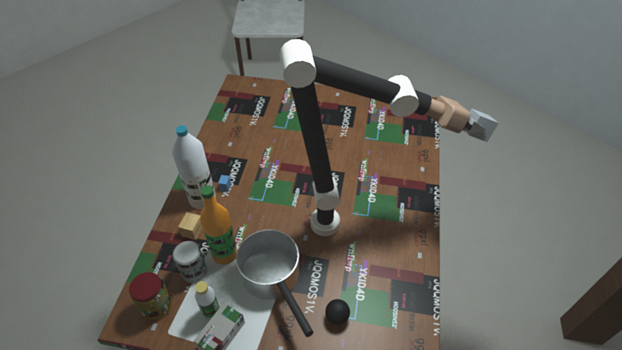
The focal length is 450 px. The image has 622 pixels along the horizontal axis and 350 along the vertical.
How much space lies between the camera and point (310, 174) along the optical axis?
154.2 centimetres

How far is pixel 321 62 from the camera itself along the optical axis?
0.94 metres

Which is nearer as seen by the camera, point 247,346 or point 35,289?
point 247,346

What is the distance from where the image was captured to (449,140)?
279.0cm

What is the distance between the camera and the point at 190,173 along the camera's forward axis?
1316 millimetres

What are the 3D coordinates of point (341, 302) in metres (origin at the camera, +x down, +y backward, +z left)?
(0.330, -1.178, -0.078)

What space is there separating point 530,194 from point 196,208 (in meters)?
1.91

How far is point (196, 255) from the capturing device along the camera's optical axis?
1213 mm

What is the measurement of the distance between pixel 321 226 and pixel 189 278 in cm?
40.7

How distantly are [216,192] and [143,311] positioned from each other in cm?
45.2

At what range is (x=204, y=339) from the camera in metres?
1.12

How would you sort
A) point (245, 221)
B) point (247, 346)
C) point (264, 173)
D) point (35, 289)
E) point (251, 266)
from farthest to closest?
1. point (35, 289)
2. point (264, 173)
3. point (245, 221)
4. point (251, 266)
5. point (247, 346)

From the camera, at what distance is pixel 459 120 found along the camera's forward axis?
1090 mm

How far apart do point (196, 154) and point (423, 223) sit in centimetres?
71.6

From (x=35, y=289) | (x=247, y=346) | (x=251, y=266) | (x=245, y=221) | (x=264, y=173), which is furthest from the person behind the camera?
(x=35, y=289)

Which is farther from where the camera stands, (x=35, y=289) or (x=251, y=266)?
(x=35, y=289)

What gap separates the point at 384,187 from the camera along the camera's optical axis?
1505 millimetres

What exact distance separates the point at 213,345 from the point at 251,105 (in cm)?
95.1

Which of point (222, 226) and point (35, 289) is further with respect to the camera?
point (35, 289)

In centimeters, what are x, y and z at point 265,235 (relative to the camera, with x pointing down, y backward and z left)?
(17.2, -129.8, 13.0)

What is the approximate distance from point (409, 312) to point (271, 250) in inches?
16.84

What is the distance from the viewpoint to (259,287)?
46.86 inches

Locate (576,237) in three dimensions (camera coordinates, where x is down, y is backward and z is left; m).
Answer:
(0.323, -2.332, -1.364)
